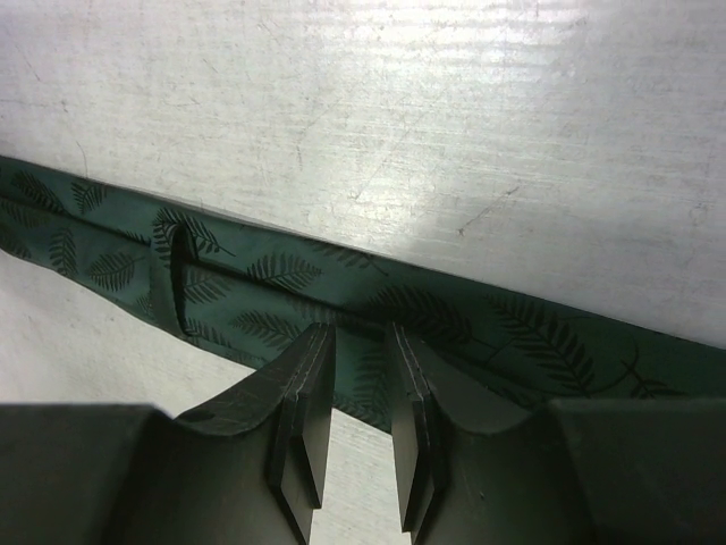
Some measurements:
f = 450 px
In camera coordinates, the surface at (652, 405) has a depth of 1.3 inches.
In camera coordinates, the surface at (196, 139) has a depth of 6.4 inches.
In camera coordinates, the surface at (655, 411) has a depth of 1.3 inches.
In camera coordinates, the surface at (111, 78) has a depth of 6.7 inches.
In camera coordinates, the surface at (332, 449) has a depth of 7.7 inches.
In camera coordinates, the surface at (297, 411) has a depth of 3.3 inches.
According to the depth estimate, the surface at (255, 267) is 6.5 inches from the camera.
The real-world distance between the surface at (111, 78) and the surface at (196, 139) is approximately 1.7 inches.
